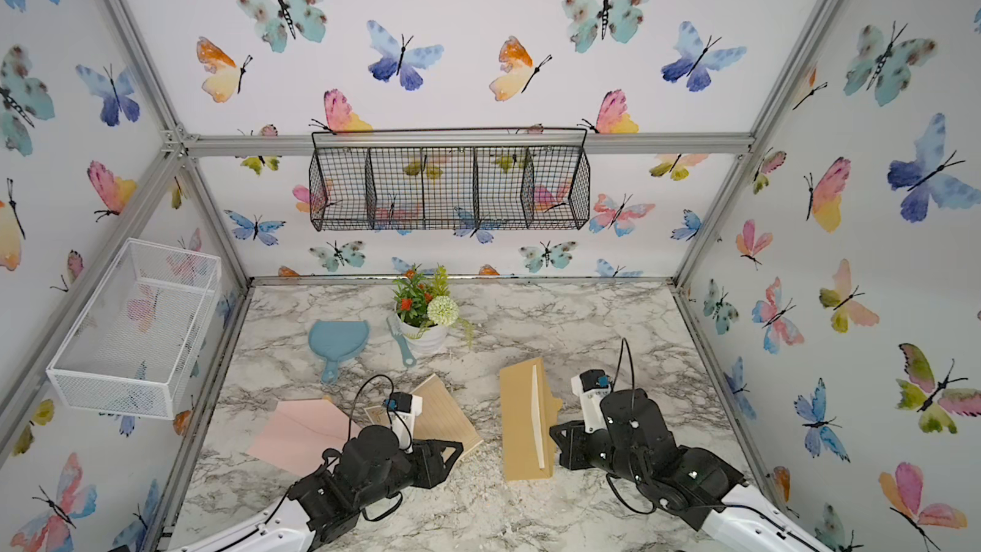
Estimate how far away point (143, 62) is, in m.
0.821
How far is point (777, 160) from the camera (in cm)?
91.8
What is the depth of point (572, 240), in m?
1.198
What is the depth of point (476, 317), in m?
1.167
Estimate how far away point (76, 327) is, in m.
0.631
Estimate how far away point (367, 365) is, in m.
1.073
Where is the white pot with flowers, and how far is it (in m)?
(424, 309), 0.969 m
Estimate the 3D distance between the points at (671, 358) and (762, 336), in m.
0.185
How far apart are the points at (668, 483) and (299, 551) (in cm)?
44.9
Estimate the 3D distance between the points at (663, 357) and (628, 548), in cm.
45.7
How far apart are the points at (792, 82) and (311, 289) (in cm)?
111.6
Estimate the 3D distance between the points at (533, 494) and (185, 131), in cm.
100.4
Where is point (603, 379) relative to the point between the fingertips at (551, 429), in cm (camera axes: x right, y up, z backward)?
5.6, 9.6, 9.2
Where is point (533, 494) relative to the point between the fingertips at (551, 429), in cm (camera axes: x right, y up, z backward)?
-1.2, -14.5, -9.7
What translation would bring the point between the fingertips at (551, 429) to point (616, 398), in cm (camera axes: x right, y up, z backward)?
4.4, 7.9, 17.2
